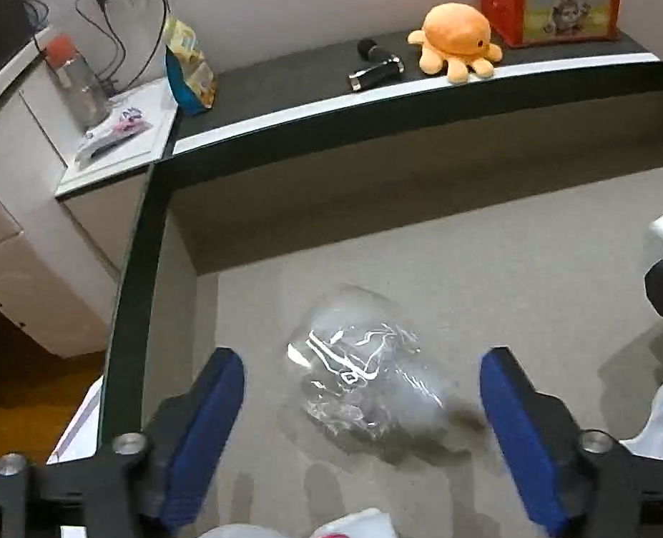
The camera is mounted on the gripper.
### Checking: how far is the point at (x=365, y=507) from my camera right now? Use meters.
approximately 0.131 meters

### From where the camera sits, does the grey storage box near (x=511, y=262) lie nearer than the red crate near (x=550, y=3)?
yes

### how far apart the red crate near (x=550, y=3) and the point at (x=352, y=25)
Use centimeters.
approximately 50.4 centimeters

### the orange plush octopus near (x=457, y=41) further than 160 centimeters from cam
no

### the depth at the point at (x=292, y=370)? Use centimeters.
approximately 16.5 centimeters

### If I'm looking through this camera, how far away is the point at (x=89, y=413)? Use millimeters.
approximately 180 millimeters

